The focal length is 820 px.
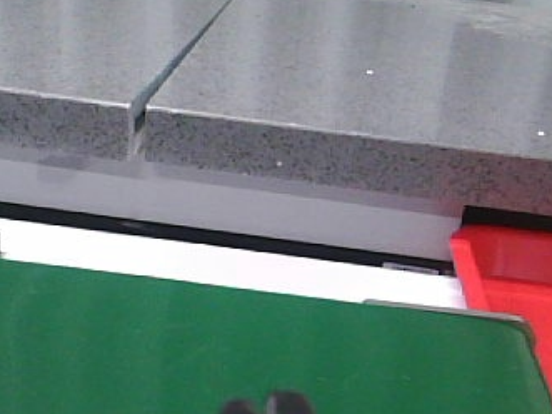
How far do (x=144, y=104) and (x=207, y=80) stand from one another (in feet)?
0.208

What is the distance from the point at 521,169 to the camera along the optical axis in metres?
0.518

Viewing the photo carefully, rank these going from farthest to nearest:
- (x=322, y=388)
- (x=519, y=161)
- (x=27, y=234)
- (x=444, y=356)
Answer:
1. (x=27, y=234)
2. (x=519, y=161)
3. (x=444, y=356)
4. (x=322, y=388)

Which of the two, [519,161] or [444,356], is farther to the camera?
[519,161]

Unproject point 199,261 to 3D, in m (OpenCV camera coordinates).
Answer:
(-0.052, 0.036, 0.549)

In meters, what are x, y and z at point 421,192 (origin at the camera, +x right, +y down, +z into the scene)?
(0.094, -0.009, 0.533)

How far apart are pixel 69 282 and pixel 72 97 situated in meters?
0.194

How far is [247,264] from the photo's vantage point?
0.551m

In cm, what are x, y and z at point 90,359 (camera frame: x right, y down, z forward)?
(-7.3, 6.0, 31.9)

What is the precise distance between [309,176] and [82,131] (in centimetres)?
15.1

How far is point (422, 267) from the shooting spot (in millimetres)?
571

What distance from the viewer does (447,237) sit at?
557 millimetres

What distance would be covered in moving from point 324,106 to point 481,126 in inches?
4.21

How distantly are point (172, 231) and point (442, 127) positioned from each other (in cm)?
19.8

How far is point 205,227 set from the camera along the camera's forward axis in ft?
1.885

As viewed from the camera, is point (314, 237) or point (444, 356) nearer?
point (444, 356)

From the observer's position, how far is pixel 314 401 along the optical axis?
1.021ft

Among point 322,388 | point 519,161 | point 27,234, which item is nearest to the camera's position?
point 322,388

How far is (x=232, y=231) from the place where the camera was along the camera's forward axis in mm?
574

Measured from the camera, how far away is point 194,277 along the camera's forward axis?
527mm

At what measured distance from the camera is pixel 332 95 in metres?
0.595

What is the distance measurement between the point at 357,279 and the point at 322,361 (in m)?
0.216

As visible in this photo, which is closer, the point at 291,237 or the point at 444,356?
the point at 444,356
